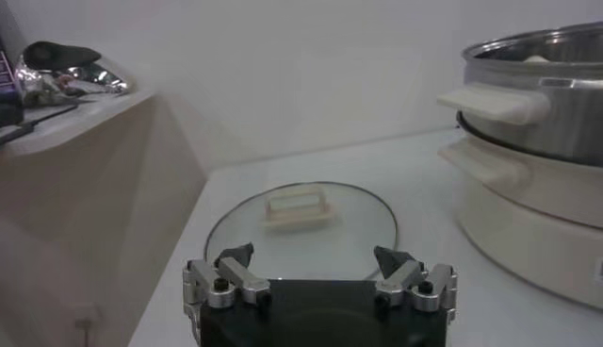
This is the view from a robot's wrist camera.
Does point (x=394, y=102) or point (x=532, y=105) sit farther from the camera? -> point (x=394, y=102)
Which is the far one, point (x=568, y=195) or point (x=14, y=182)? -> point (x=14, y=182)
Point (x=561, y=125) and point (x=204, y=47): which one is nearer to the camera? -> point (x=561, y=125)
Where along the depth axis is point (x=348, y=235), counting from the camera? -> ~43.8cm
